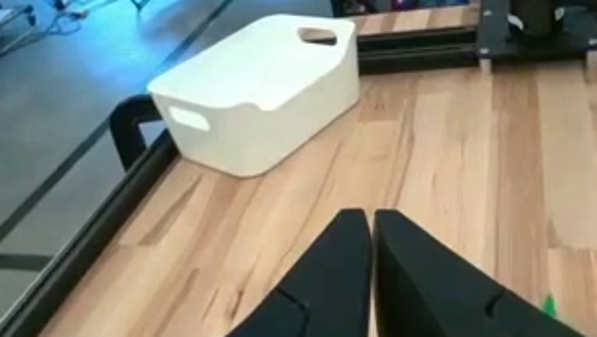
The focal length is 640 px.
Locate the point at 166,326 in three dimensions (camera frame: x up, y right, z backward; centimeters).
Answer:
(-11.1, -9.3, -46.4)

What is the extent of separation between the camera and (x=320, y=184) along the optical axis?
57.0 centimetres

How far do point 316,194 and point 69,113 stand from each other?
8.888 feet

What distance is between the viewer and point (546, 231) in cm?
45.8

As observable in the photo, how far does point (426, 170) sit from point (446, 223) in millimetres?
74

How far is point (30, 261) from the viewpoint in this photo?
6.841 feet

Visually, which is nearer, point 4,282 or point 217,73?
point 217,73

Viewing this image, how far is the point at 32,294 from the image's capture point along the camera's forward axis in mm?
502

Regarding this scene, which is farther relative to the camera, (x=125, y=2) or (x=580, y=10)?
(x=125, y=2)

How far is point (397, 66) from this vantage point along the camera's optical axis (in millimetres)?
720

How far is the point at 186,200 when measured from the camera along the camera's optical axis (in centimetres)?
59.6

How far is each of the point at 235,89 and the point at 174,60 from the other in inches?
106.68

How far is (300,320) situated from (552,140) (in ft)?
1.731

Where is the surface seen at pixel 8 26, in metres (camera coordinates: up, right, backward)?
(0.960, -1.951, -4.281)

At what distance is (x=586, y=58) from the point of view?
0.636 meters

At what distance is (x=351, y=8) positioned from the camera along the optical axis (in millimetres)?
2730

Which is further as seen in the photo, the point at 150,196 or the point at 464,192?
the point at 150,196

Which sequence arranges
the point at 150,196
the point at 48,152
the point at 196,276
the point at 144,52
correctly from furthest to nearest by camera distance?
1. the point at 144,52
2. the point at 48,152
3. the point at 150,196
4. the point at 196,276

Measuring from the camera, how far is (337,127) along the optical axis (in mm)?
648

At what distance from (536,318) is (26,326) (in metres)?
0.480

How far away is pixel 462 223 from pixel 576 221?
0.266ft

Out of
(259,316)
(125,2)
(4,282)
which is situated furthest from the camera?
(125,2)

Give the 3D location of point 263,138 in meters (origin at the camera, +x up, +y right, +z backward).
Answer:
(0.028, -0.032, -0.586)
